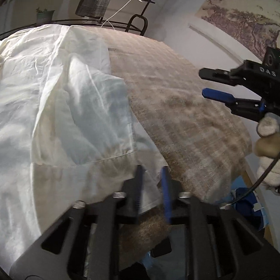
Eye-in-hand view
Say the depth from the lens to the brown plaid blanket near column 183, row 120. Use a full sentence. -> The brown plaid blanket near column 183, row 120 is at a depth of 201 millimeters.
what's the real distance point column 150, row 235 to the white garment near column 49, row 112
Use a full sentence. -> The segment joining point column 150, row 235 and the white garment near column 49, row 112 has a length of 154 millimeters.
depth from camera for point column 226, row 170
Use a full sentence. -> From where the picture was taken, point column 226, row 170 is about 178 millimeters away.
